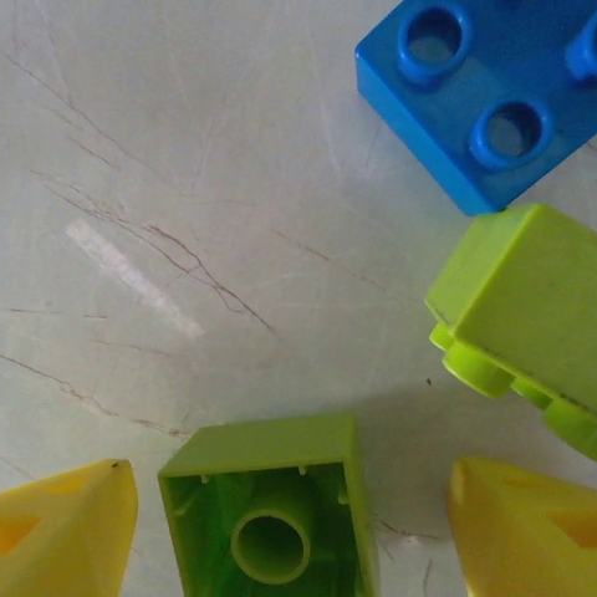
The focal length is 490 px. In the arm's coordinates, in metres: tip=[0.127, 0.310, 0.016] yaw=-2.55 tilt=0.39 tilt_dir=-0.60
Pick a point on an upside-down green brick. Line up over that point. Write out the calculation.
Upside-down green brick: at (270, 504)
Going straight down, the gripper lands at: (290, 484)
Offset right in the picture ≈ -0.002 m
Offset up in the picture ≈ 0.001 m
Picture right, in the arm's axes = (cos(yaw), sin(yaw)) = (cos(-2.55), sin(-2.55)) = (-0.830, -0.558)
Picture up, in the arm's axes = (-sin(yaw), cos(yaw)) = (0.558, -0.830)
Move = offset right × picture right + offset up × picture up = -0.002 × (-0.830, -0.558) + 0.001 × (0.558, -0.830) = (0.002, 0.000) m
Target = tip + move = (0.127, 0.310) + (0.002, 0.000) = (0.129, 0.310) m
Length of the move = √(0.002² + 0.000²) = 0.002 m
Already lined up (within 0.02 m)? 0.002 < 0.02, so yes
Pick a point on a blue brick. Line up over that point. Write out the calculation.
Blue brick: at (513, 87)
Going straight down, the gripper lands at: (290, 484)
Offset right in the picture ≈ 0.033 m
Offset up in the picture ≈ 0.066 m
Picture right, in the arm's axes = (cos(yaw), sin(yaw)) = (cos(-2.55), sin(-2.55)) = (-0.830, -0.558)
Picture up, in the arm's axes = (-sin(yaw), cos(yaw)) = (0.558, -0.830)
Move = offset right × picture right + offset up × picture up = 0.033 × (-0.830, -0.558) + 0.066 × (0.558, -0.830) = (0.009, -0.073) m
Target = tip + move = (0.127, 0.310) + (0.009, -0.073) = (0.136, 0.237) m
Length of the move = √(0.009² + (-0.073)²) = 0.074 m
Already lined up (within 0.02 m)? 0.074 ≥ 0.02, so no
